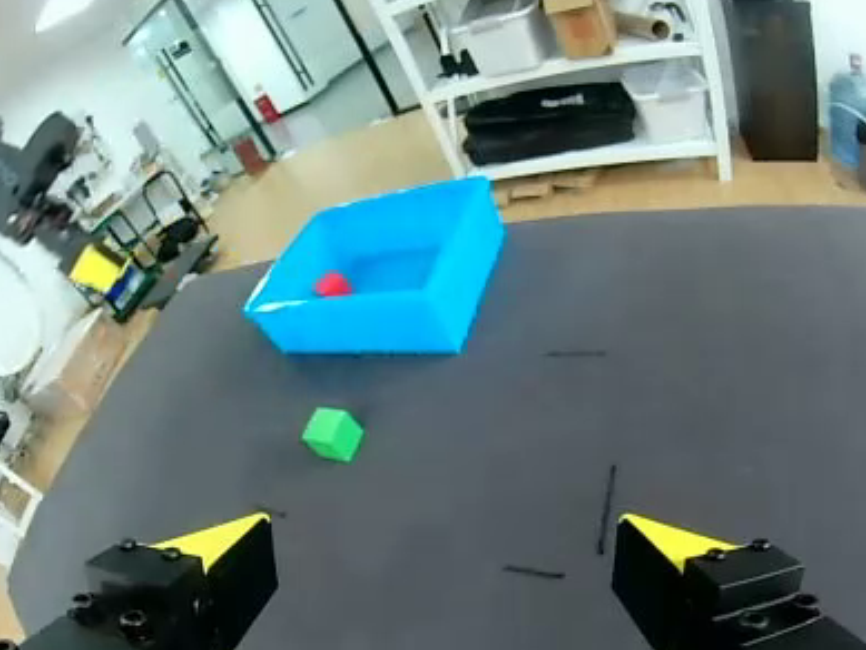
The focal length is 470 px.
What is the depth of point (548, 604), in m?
0.236
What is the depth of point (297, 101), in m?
3.566
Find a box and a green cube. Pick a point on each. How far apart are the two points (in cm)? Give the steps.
Box: pixel (408, 317), depth ≈ 36.7 cm
Green cube: pixel (332, 435), depth ≈ 34.5 cm
Gap in the image plane ≈ 10.6 cm
Depth gap = 36.7 − 34.5 = 2.2 cm
Total distance = √(gap in the image plane² + depth gap²) = √(10.6² + 2.2²) = 10.8 cm
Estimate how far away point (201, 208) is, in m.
3.786
